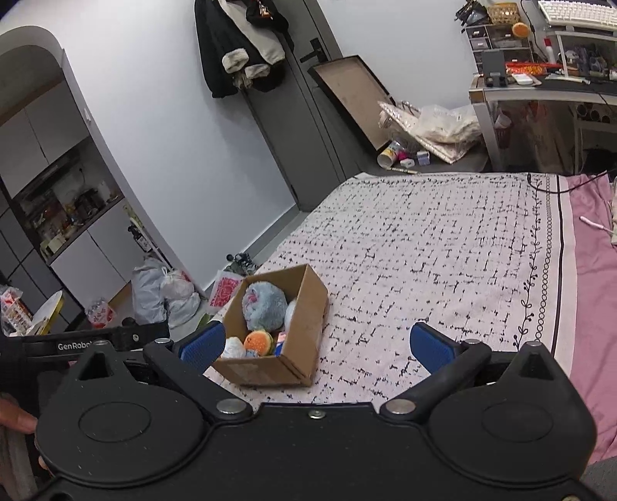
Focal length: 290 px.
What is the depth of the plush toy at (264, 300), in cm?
54.9
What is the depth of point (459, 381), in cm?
6.6
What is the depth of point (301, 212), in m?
2.049
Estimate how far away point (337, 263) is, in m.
0.630
